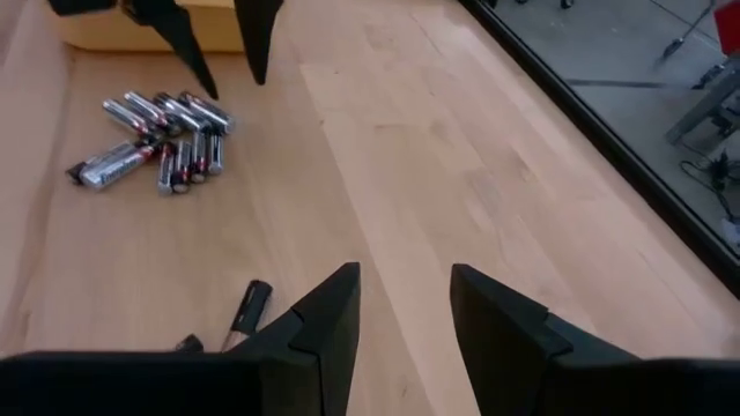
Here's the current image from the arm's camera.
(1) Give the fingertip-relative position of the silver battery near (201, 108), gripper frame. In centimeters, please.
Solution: left 14.3 centimeters; up 2.9 centimeters; forward 20.3 centimeters
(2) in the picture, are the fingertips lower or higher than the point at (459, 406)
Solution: higher
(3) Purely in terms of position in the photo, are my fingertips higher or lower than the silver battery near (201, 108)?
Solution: lower
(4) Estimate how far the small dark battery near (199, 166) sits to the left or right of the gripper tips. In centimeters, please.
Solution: left 13.1 centimeters
